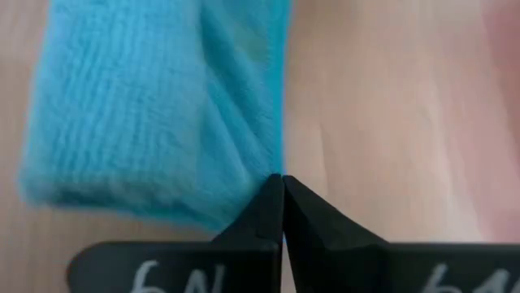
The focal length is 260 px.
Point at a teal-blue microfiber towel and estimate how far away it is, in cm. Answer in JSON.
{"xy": [154, 135], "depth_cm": 8.8}
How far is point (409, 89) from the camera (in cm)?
15.3
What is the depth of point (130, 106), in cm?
8.7
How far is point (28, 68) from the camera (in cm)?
9.8
